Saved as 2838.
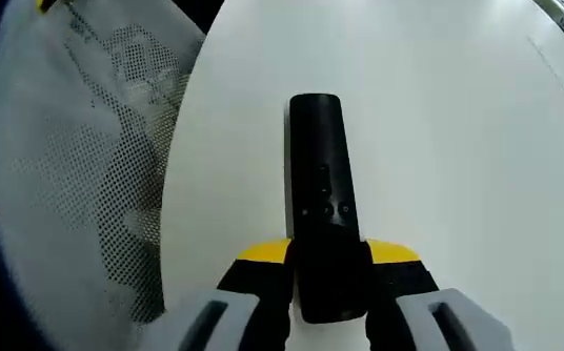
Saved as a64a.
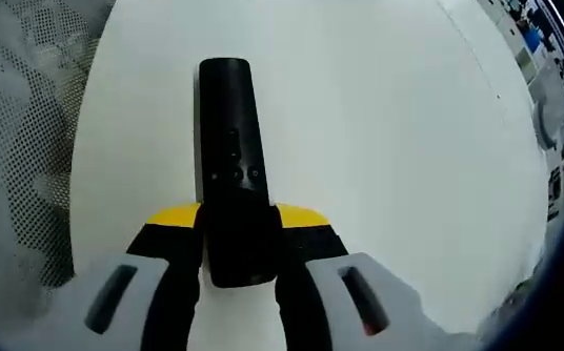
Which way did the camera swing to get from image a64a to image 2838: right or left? Left.
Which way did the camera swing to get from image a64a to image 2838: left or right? Left.
